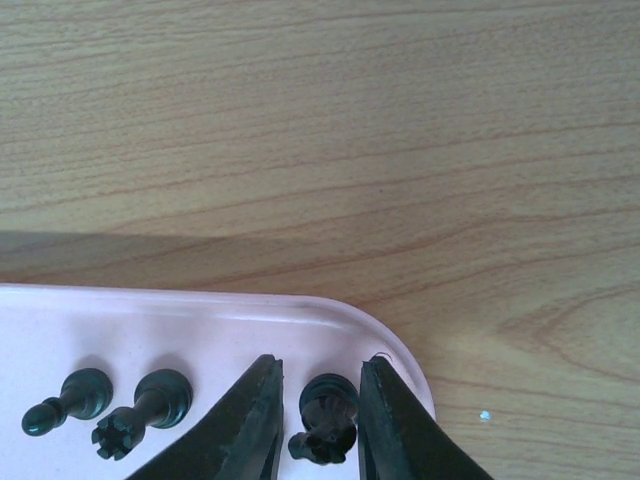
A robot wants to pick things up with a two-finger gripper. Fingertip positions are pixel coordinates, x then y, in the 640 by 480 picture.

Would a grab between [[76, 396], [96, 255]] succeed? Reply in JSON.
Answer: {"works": false, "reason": "misses"}

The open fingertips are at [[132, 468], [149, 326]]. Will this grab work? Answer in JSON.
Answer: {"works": true}

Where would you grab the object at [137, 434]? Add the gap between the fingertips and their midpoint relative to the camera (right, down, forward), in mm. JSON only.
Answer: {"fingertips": [[121, 357], [191, 447]], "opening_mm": 34, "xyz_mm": [-49, 48, 115]}

